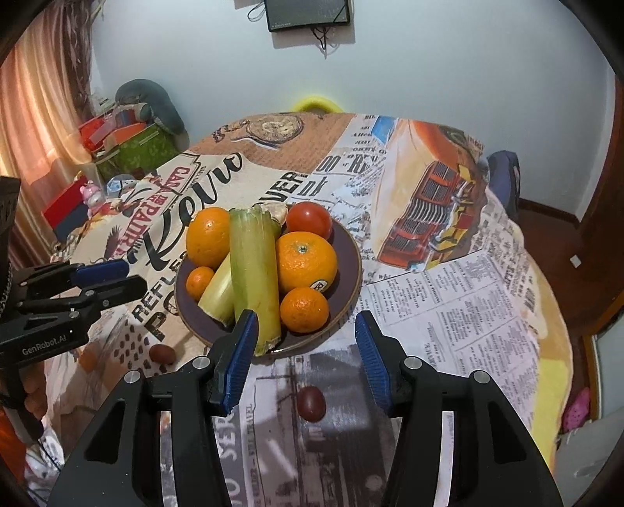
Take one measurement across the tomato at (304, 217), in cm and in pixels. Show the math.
True span ≈ 4.7 cm
Edges: (287, 214), (332, 223)
Span in pixels = √((332 − 287)² + (223 − 214)²) = 46 px
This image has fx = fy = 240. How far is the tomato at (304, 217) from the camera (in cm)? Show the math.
Depth = focal length × true span / span in pixels = 240 × 4.7 / 46 = 24.5 cm
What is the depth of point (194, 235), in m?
0.222
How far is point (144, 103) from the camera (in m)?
1.018
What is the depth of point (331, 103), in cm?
107.3
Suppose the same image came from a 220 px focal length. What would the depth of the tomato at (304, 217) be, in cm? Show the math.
Depth = focal length × true span / span in pixels = 220 × 4.7 / 46 = 22.5 cm
